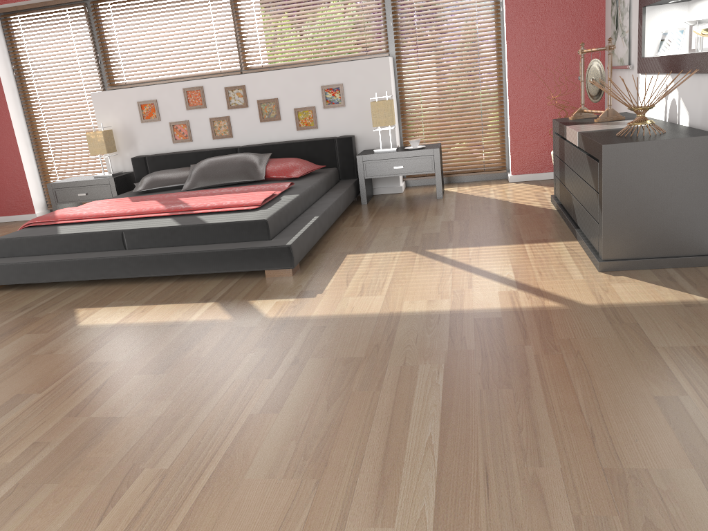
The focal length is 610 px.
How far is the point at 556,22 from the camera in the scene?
513 centimetres

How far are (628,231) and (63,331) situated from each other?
276 centimetres

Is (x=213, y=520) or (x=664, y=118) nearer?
(x=213, y=520)

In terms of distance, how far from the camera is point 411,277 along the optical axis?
3.20 m

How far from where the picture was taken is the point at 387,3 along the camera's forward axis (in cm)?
550

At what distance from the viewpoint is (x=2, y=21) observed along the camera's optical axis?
6.16 metres

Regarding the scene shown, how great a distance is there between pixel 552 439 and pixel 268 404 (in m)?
0.91

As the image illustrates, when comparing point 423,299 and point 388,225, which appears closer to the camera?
point 423,299

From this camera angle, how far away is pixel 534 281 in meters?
2.94

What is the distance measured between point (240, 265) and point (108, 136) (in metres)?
3.09

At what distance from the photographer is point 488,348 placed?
2286 millimetres

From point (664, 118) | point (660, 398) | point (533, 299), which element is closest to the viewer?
point (660, 398)

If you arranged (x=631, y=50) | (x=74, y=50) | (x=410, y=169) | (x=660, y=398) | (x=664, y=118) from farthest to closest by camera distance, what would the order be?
(x=74, y=50)
(x=410, y=169)
(x=631, y=50)
(x=664, y=118)
(x=660, y=398)

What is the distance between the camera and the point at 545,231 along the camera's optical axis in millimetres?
3786

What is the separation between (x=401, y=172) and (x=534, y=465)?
3.82 metres

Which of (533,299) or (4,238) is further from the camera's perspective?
(4,238)

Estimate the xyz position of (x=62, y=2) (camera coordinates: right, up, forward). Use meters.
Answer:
(-2.83, 2.55, 5.94)

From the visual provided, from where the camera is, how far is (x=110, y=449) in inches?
74.4

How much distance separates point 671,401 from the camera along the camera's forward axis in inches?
71.1

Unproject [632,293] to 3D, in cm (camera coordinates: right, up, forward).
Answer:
(121, -12, 265)

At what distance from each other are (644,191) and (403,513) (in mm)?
2070

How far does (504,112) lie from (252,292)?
134 inches

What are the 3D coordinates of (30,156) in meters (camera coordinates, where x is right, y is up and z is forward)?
(-3.42, 1.15, 6.47)
